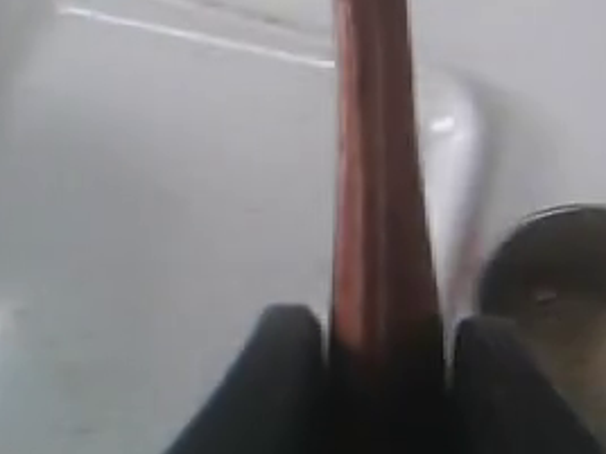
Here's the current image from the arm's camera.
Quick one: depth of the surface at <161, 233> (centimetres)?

40.2

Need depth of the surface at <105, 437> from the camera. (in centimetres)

37.8

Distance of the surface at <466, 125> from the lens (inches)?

16.0

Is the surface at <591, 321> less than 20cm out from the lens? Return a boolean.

False

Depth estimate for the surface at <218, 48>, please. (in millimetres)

430

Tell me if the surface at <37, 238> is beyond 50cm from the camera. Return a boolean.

False

